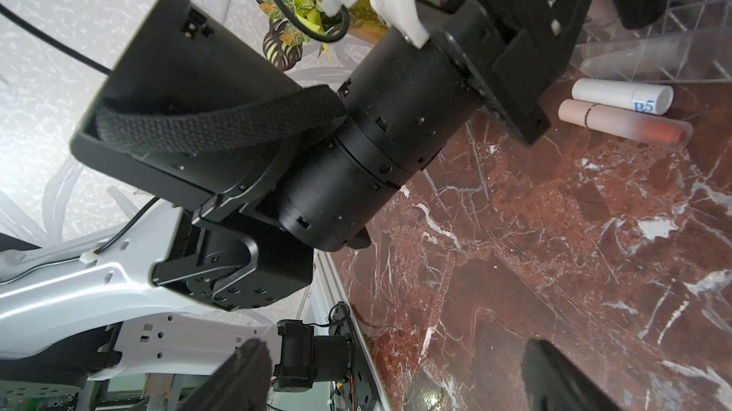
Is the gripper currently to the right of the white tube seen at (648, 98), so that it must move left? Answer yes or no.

no

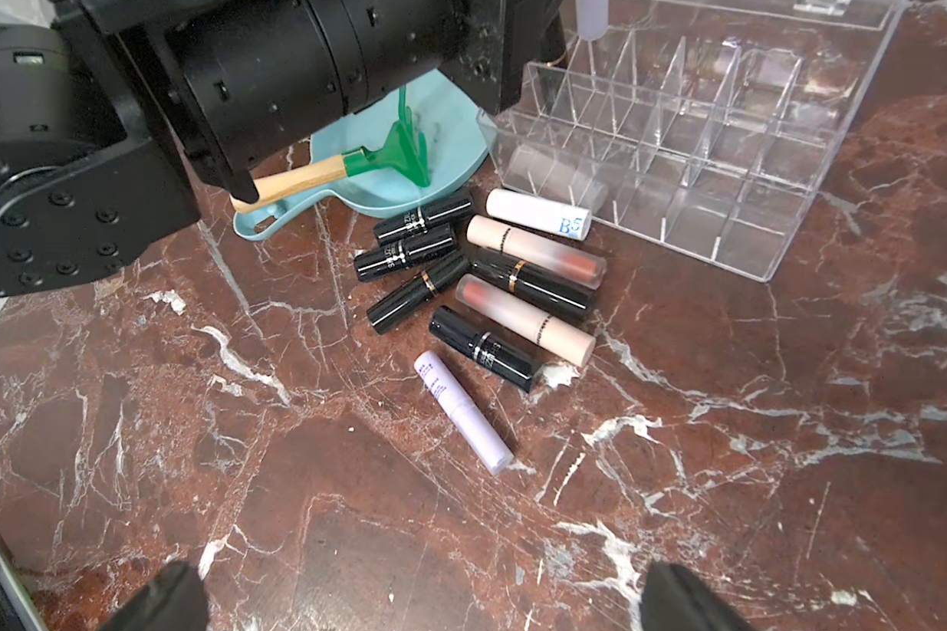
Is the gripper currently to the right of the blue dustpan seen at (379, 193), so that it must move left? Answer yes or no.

yes

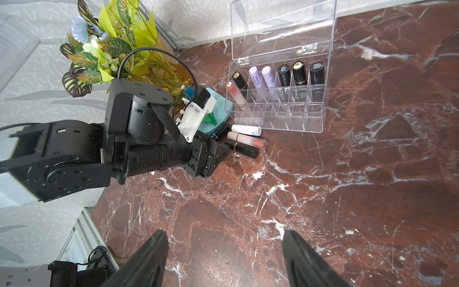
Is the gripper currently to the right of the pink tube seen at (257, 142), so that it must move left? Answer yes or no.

no

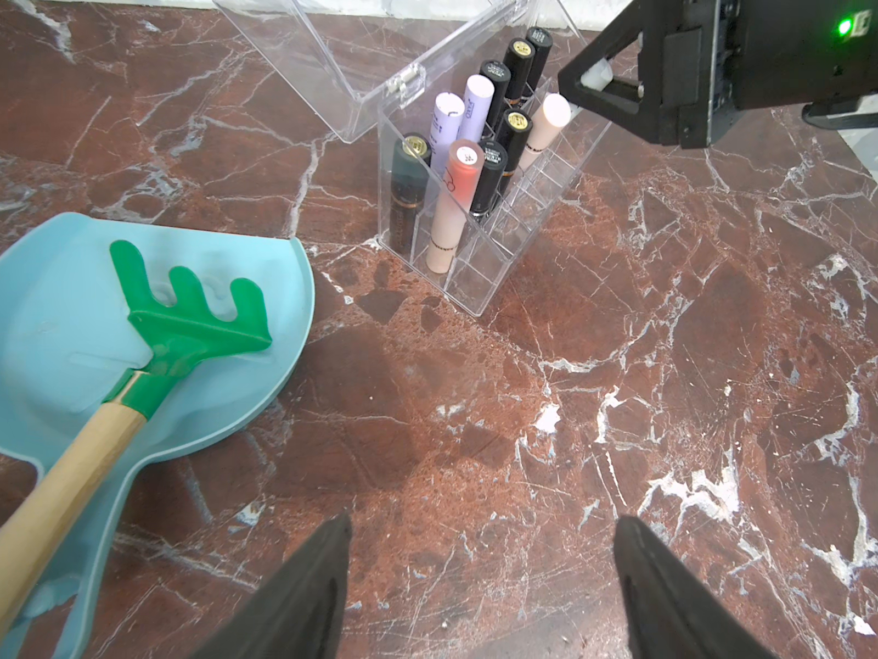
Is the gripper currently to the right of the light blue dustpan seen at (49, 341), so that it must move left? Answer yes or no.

yes

